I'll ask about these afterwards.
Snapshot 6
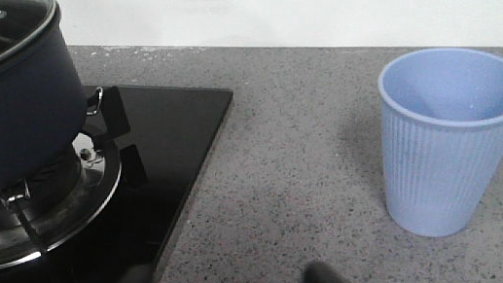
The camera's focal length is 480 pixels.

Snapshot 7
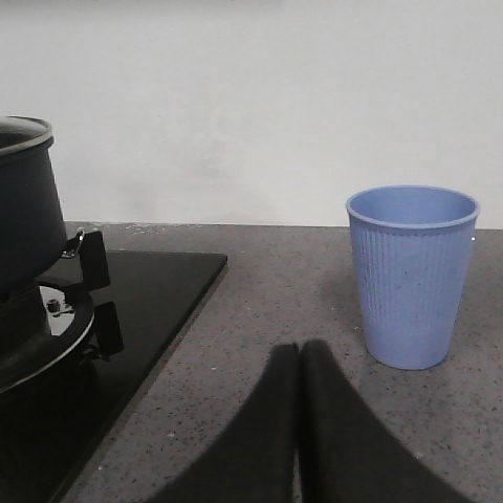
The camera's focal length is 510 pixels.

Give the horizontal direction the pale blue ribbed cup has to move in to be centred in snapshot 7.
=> left
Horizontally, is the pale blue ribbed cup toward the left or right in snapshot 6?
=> right
